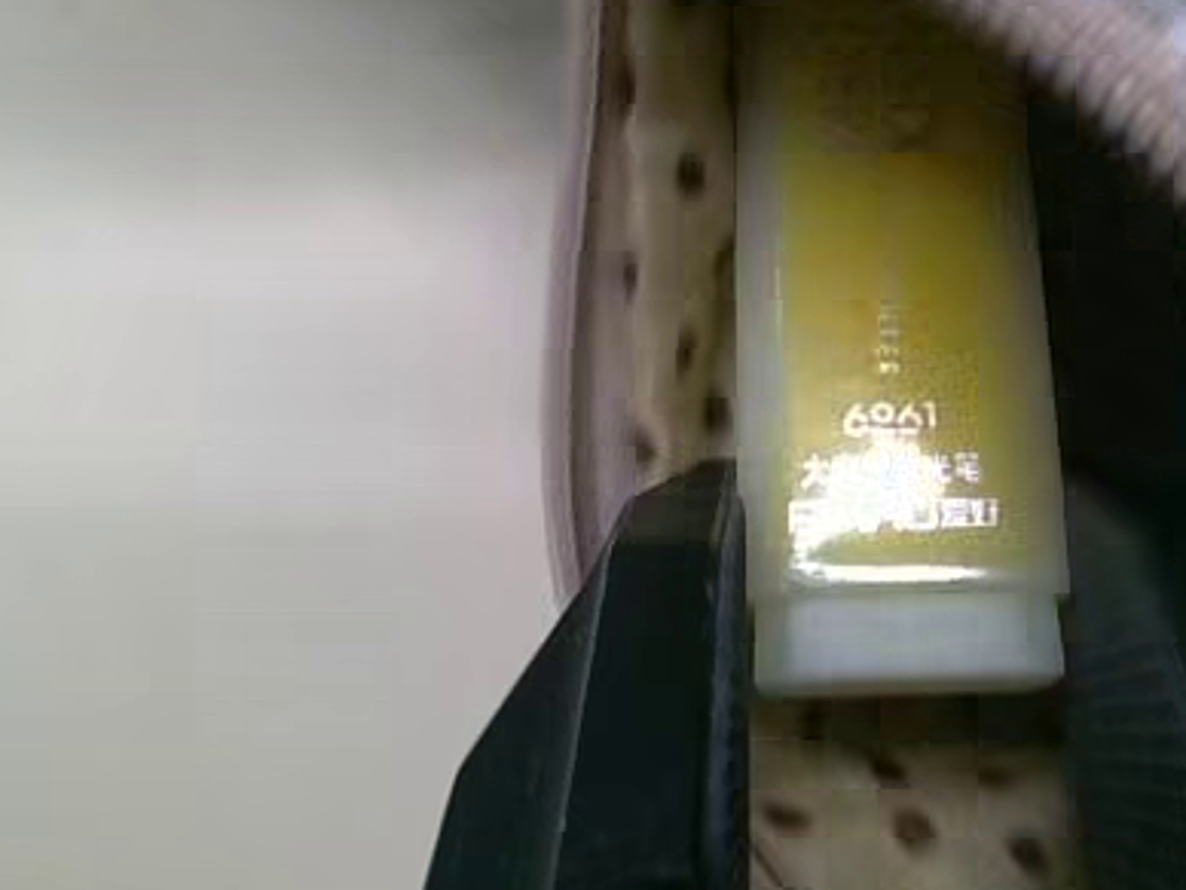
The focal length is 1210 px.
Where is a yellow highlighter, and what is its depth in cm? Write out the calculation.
Position in the image: (891, 279)
Edge pixels: (737, 317), (1042, 295)
Span in pixels = sqrt((1042 - 737)**2 + (317 - 295)**2) = 306 px
True span ~ 2.3 cm
Depth = focal length * true span / span in pixels = 1210 * 2.3 / 306 = 9.1 cm
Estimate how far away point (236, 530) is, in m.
0.12
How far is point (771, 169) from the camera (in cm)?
9.4
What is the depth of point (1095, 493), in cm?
8.3
